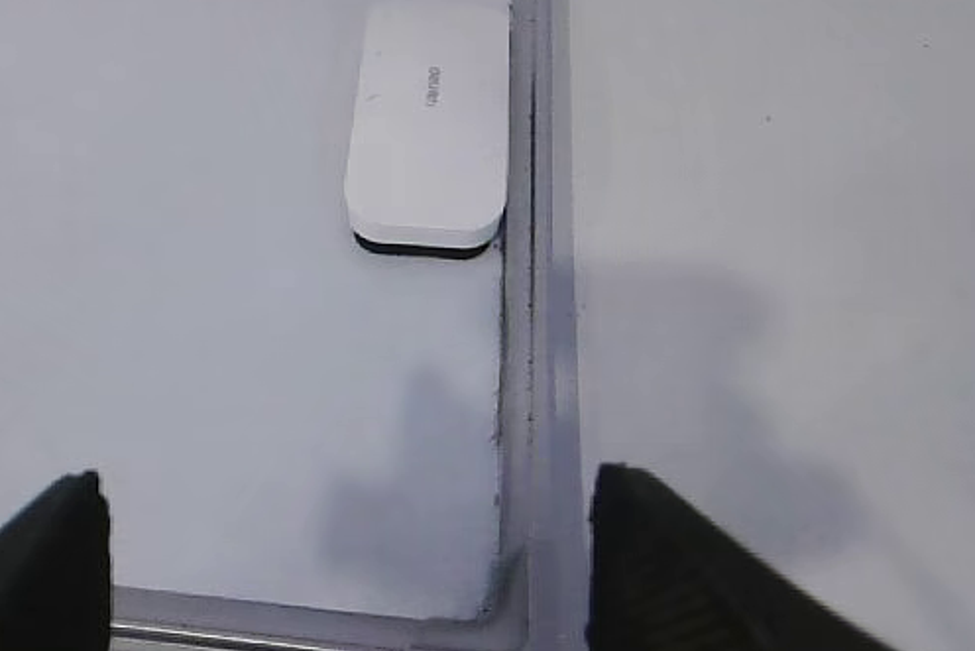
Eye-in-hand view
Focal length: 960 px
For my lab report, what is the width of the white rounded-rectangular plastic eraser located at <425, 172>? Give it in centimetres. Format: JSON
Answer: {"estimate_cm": 6.1}
